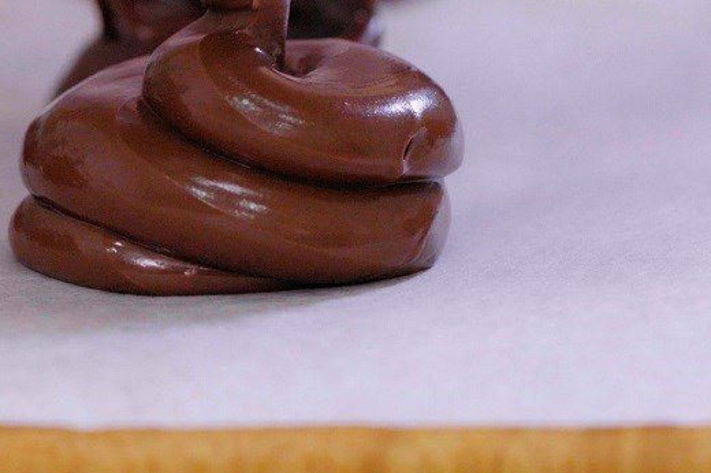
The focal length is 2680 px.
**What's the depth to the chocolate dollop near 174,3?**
0.258 m

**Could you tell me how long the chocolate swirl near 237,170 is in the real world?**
0.036 m

